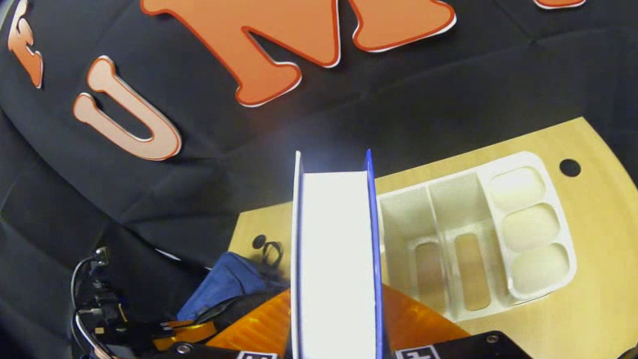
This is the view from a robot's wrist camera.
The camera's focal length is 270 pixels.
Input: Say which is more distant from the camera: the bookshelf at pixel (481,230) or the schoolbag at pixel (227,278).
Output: schoolbag
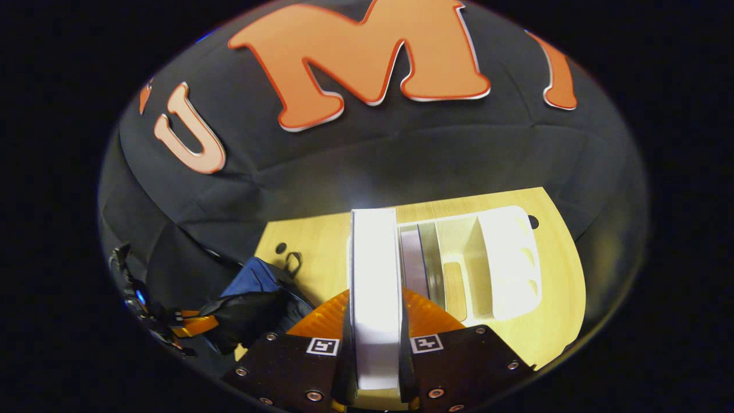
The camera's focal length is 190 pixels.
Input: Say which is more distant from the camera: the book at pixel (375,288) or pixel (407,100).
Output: pixel (407,100)
